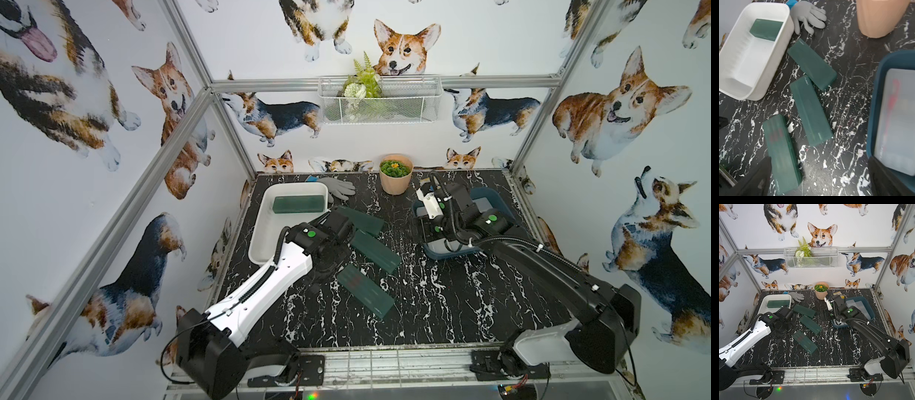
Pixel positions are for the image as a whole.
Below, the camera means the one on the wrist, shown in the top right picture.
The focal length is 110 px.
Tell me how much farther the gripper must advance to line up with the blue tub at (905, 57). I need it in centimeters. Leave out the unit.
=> 19.0
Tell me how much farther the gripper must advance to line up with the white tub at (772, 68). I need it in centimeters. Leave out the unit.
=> 32.1
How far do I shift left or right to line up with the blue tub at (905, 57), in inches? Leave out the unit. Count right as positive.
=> 7.3
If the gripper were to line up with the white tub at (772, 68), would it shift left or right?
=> left
